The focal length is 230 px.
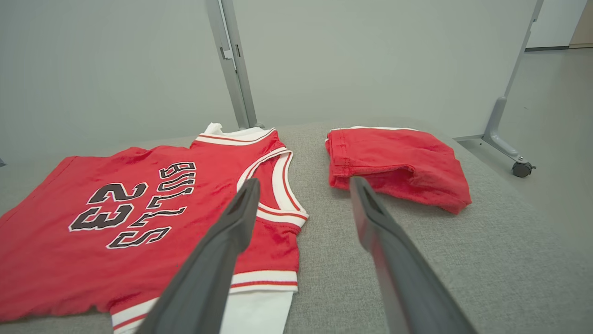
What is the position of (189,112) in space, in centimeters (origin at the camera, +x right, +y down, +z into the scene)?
(-35.1, -18.2, 75.9)

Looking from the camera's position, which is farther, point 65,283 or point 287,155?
point 287,155

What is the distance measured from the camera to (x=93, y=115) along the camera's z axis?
744 mm

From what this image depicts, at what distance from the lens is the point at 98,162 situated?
0.40m

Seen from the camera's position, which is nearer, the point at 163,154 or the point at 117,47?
the point at 163,154

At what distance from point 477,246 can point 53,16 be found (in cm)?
104.6

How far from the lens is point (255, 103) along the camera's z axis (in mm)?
776

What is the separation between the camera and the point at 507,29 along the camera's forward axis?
2.269 ft

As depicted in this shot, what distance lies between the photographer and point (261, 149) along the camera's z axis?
14.50 inches

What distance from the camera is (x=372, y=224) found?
81 millimetres

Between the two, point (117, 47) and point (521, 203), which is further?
point (117, 47)

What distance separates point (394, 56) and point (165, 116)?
77.4 centimetres

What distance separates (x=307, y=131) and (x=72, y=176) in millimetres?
413

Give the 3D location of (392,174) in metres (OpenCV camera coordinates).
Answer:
(0.105, 0.009, 0.245)

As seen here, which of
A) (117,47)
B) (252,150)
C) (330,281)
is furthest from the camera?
(117,47)

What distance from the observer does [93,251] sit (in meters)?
0.24

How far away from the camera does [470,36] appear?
70.0 centimetres

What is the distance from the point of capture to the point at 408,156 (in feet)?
0.86

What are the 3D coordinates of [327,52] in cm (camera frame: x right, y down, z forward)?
(10.1, -35.2, 70.2)

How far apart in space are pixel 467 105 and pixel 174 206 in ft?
3.29

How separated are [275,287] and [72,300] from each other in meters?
0.18

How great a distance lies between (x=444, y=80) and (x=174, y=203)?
89.6 centimetres

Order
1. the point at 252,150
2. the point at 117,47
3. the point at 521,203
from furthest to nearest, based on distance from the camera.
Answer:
the point at 117,47 > the point at 252,150 > the point at 521,203
